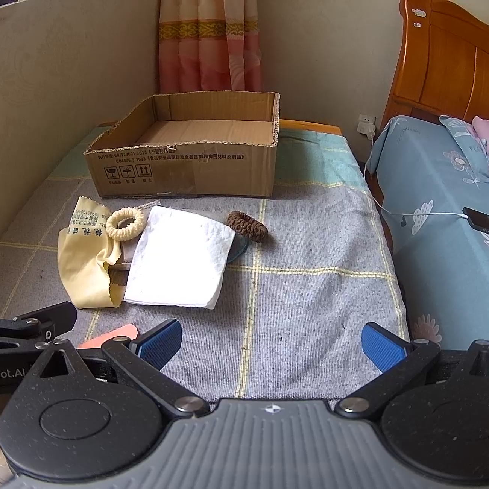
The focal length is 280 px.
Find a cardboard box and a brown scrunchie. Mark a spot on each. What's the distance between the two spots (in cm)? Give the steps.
Cardboard box: at (211, 143), depth ~ 28.9 cm
Brown scrunchie: at (247, 226), depth ~ 28.1 cm
Gap across the image ~ 10.5 cm
Depth gap = 28.9 - 28.1 = 0.8 cm
Total distance = sqrt(gap across the image**2 + depth gap**2) = sqrt(10.5**2 + 0.8**2) = 10.5 cm
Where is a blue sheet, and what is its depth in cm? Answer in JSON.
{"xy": [471, 284], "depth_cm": 50.2}
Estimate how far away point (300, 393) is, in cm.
20.3
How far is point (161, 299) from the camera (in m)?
0.23
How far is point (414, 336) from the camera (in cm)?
68.1
